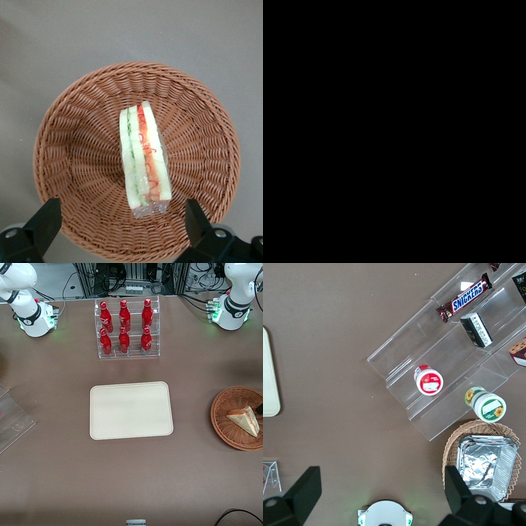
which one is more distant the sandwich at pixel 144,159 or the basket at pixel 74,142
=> The basket
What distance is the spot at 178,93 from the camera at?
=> Around 30.7 cm
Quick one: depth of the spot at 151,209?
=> Around 22.8 cm
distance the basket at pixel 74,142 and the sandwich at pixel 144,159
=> Around 14.3 cm
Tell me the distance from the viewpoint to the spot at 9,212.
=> Around 36.9 cm
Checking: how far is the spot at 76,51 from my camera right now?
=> Around 34.1 cm
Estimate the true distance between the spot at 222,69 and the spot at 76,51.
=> Around 23.6 cm
